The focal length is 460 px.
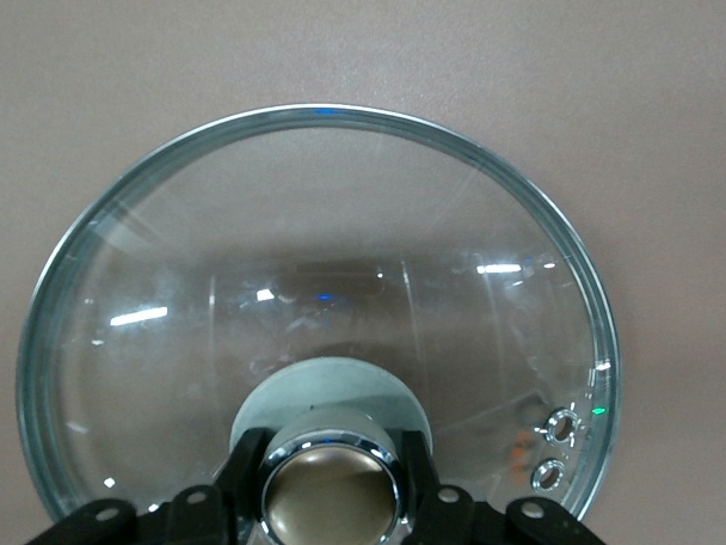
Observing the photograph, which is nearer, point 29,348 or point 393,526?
point 393,526

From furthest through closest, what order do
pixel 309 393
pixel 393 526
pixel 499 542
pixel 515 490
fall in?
pixel 515 490
pixel 309 393
pixel 393 526
pixel 499 542

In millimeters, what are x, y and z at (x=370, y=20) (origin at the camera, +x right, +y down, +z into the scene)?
(3, -88, 162)

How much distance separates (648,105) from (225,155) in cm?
15.8

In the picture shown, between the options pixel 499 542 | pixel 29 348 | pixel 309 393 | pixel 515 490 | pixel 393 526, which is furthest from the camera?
pixel 515 490

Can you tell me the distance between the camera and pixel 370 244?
182 millimetres

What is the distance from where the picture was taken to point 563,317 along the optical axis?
0.187 m

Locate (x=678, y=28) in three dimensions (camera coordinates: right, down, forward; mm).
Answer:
(112, -87, 165)

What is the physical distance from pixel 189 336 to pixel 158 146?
74 millimetres

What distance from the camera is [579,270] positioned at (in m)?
0.183

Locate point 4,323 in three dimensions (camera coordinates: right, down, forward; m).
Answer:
(-0.143, 0.020, 0.182)

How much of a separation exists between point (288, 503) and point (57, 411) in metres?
0.115

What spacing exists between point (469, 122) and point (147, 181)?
12.2 centimetres

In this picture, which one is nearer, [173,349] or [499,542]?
[499,542]

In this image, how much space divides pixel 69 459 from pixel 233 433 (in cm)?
8.3

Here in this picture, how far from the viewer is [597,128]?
172 mm

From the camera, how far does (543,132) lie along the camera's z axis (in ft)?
0.563

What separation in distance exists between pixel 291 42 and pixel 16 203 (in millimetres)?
119

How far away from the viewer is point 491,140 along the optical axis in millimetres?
172

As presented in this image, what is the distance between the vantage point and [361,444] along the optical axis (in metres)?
0.129

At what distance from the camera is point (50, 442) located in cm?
18.2

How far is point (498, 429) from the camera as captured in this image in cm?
19.7

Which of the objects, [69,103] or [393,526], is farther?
[69,103]
